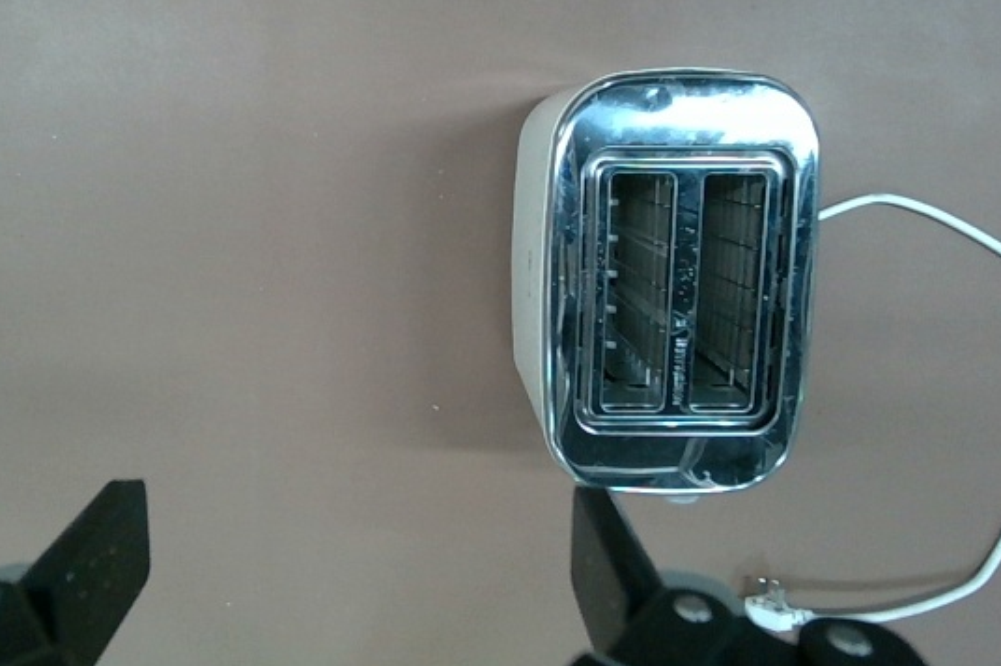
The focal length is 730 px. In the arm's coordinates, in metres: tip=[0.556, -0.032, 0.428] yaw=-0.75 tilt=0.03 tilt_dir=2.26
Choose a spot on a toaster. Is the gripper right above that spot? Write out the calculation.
Toaster: at (680, 280)
Where the gripper would land: (409, 251)
Offset right in the image: about 0.159 m
Offset up in the image: about 0.005 m (measured parallel to the ground, though from here the point appears below the landing spot)
Image right, in the arm's axes = (cos(yaw), sin(yaw)) = (cos(-0.75), sin(-0.75)) = (0.732, -0.682)
Image up, in the arm's axes = (-sin(yaw), cos(yaw)) = (0.682, 0.732)
Move = offset right * image right + offset up * image up = 0.159 * (0.732, -0.682) + 0.005 * (0.682, 0.732) = (0.120, -0.105) m
Target = tip + move = (0.556, -0.032) + (0.120, -0.105) = (0.676, -0.137) m
Length of the move = sqrt(0.120^2 + (-0.105)^2) = 0.159 m
Lined up (within 0.02 m)? 0.159 >= 0.02, so no
